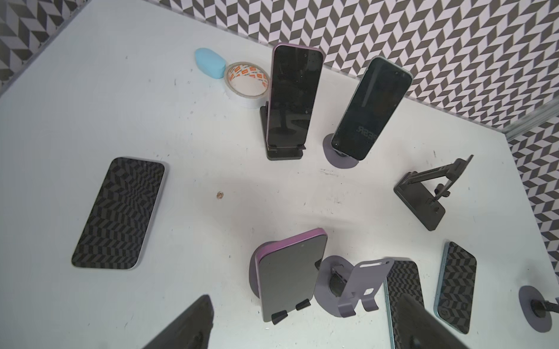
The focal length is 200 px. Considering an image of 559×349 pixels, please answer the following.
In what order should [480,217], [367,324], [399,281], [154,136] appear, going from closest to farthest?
1. [367,324]
2. [399,281]
3. [154,136]
4. [480,217]

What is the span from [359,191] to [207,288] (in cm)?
31.3

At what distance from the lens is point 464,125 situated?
0.552 metres

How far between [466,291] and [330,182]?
323 millimetres

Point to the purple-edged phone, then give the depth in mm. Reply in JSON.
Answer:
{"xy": [289, 275], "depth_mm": 203}

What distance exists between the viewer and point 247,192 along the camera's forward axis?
1.148 ft

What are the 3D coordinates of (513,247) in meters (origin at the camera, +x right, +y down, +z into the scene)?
(0.561, 0.160, 0.405)

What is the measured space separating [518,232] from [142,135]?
2.789 feet

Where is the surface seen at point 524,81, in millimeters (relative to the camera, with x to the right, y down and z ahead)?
(628, -229, 464)

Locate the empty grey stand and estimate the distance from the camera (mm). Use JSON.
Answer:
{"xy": [360, 284], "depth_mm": 234}

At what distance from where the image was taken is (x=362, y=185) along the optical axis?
1.314 ft

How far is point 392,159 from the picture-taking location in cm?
45.0

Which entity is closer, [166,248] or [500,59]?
[166,248]

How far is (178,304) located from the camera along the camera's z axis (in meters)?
0.266

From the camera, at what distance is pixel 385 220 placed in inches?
14.76

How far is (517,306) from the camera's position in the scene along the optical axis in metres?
0.341

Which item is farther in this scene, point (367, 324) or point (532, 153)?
point (532, 153)

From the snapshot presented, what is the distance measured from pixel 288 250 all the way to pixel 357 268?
100 mm

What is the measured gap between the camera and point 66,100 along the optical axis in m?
0.367
